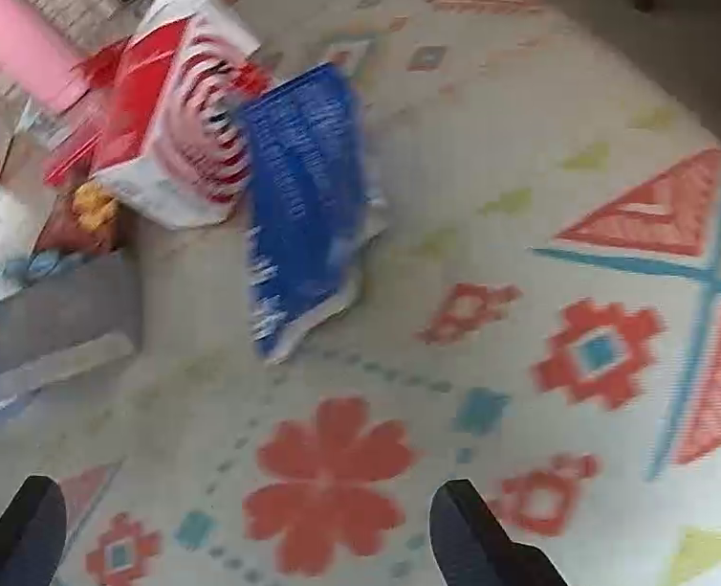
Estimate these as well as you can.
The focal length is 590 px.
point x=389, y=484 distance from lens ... 15.4 centimetres
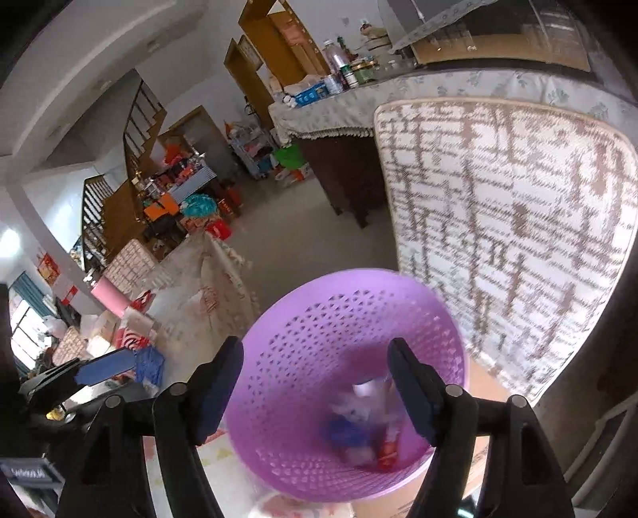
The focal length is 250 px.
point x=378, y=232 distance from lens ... 153.4 centimetres
